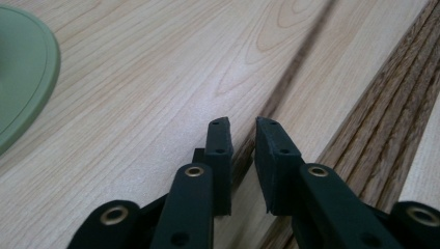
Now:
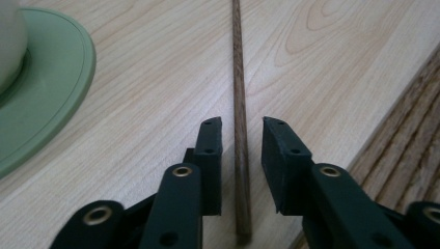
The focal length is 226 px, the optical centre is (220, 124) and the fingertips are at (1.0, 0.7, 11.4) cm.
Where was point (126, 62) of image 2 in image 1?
[93, 62]
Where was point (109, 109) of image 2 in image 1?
[75, 111]
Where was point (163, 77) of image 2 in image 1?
[132, 77]
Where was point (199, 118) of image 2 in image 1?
[170, 118]
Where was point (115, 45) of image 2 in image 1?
[81, 44]
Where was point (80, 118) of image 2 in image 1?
[43, 122]
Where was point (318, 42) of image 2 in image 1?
[288, 39]
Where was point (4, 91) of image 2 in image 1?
out of view
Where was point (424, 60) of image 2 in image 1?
[387, 57]
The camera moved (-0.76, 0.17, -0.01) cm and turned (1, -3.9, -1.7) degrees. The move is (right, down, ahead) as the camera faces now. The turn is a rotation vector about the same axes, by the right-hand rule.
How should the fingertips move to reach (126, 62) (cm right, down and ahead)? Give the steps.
In image 1: (93, 62)
Lens distortion: small
Without the rotation = (93, 62) rotated by (-1, 3.9, 1.7) degrees = (115, 65)
Parallax in x = 115 - 126 = -11 px
Pixels from centre = 115 - 220 = -105 px
Depth = (focal length * move right - pixels from centre * move ahead) / parallax = (226 * (-0.76) - (-105) * (-0.01)) / (-11) = (-171.76 - 1.05) / (-11) = -172.81 / (-11) = 15.7 cm
Right of the camera = (x - centre x) * depth / focal length = (126 - 220) * 15.7 / 226 = -6.5 cm
Down from the camera = (y - centre y) * depth / focal length = (62 - 124) * 15.7 / 226 = -4.3 cm
From the fingertips = (right, down, depth) - fingertips = (-6.5, -4.3, 15.7) - (1.0, 0.7, 11.4) = (-7.5, -5.0, 4.3) cm
Between the fingers? no
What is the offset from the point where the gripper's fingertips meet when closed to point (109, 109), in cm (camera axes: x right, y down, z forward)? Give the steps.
In image 1: (75, 111)
Lens distortion: small
Without the rotation = (75, 111) rotated by (-1, 3.9, 1.7) degrees = (96, 111)
Parallax in x = 96 - 109 = -13 px
Pixels from centre = 96 - 220 = -124 px
Depth = (focal length * move right - pixels from centre * move ahead) / parallax = (226 * (-0.76) - (-124) * (-0.01)) / (-13) = (-171.76 - 1.24) / (-13) = -173 / (-13) = 13.3 cm
Right of the camera = (x - centre x) * depth / focal length = (109 - 220) * 13.3 / 226 = -6.5 cm
Down from the camera = (y - centre y) * depth / focal length = (109 - 124) * 13.3 / 226 = -0.9 cm
From the fingertips = (right, down, depth) - fingertips = (-6.5, -0.9, 13.3) - (1.0, 0.7, 11.4) = (-7.5, -1.6, 1.9) cm
Between the fingers? no
